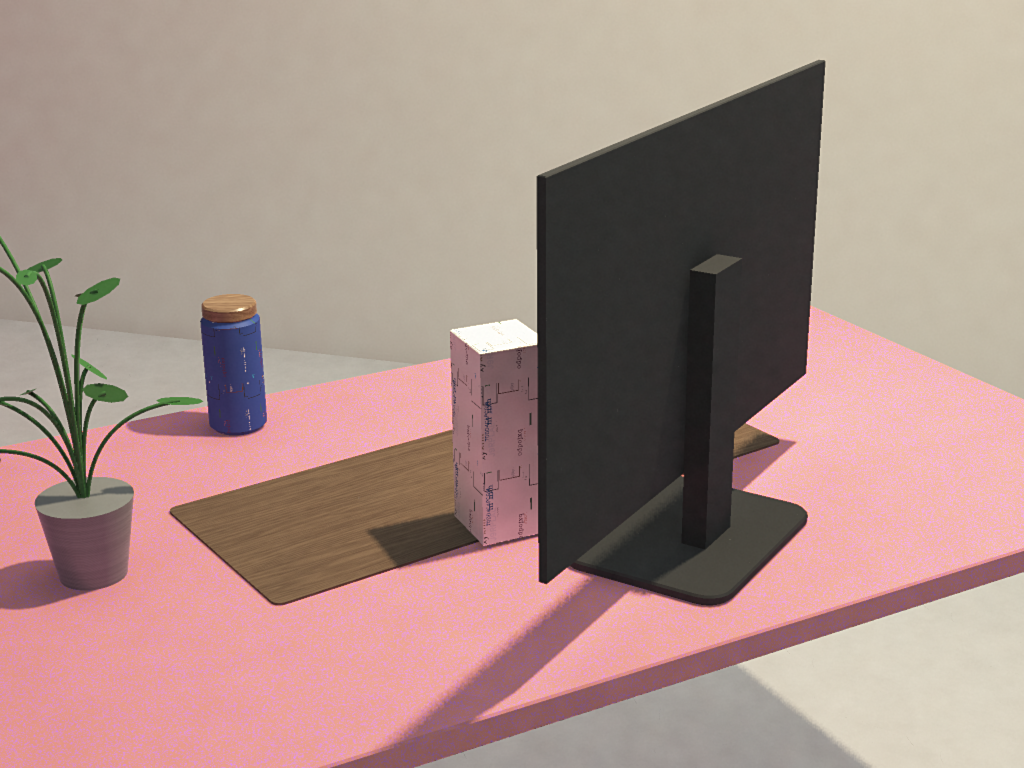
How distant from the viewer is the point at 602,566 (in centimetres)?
145.0

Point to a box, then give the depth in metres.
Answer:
[495,430], 1.468 metres

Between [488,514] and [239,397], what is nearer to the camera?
[488,514]

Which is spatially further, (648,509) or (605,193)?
(648,509)

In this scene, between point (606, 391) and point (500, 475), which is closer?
point (606, 391)

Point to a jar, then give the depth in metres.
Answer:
(233, 364), 1.729 metres

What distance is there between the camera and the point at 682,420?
144.3 cm

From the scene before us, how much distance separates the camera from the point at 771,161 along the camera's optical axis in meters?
1.51

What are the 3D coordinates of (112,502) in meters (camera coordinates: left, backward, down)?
(0.361, -1.427, 0.107)

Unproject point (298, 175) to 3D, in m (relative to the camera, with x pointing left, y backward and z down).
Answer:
(0.563, -4.161, -0.550)

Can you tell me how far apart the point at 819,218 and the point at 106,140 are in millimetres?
1937

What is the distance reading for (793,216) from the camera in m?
1.58

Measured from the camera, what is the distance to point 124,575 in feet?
4.79

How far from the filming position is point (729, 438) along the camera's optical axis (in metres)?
1.48

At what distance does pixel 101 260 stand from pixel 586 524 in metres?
3.40

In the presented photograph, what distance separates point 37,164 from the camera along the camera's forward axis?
4.41 metres

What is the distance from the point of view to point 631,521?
1535mm

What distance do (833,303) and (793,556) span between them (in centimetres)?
242.6

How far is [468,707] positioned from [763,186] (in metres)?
0.58
